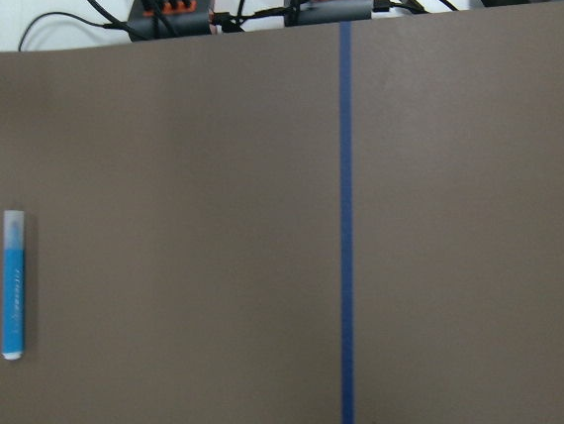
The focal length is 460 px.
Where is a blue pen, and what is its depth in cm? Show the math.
Pixel: (14, 218)
Opposite edges: (12, 360), (13, 211)
Size in pixels = √((13 − 12)² + (360 − 211)²) = 149 px
Real size ≈ 13.1 cm
Depth = focal length × real size ÷ size in pixels = 460 × 13.1 ÷ 149 = 40.4 cm
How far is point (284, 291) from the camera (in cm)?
38.8
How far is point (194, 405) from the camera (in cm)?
38.9
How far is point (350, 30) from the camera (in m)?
0.401
